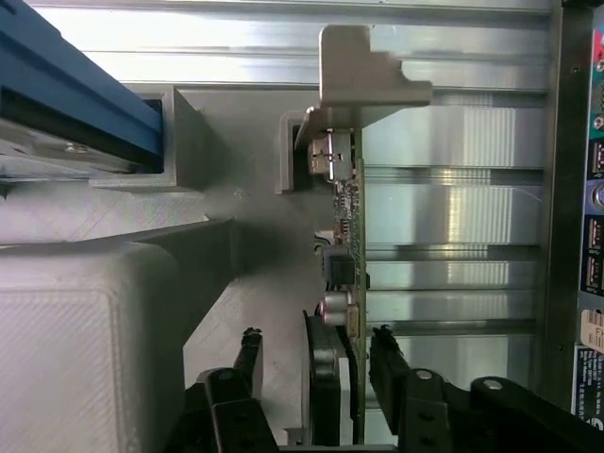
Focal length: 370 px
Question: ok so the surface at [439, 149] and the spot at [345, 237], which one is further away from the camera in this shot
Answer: The surface at [439, 149].

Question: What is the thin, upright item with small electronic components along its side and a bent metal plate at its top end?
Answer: It is a circuit board, like a computer expansion card, with a metal bracket attached.

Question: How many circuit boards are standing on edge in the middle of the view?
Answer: Just one

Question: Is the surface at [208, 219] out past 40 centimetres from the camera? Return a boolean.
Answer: False

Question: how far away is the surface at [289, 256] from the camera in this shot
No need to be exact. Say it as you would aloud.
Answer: Nineteen centimetres.

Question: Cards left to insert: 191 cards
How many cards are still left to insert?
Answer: 191 cards

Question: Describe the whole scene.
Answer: A gripper with black fingers reaches in from the bottom toward a circuit board standing on edge in a grey holder. A blue item sits in another grey holder at the upper left, with a rounded grey block below it. Shiny ridged metal surfaces lie behind and to the right.

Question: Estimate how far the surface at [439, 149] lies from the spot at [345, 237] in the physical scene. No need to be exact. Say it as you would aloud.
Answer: Ten centimetres.

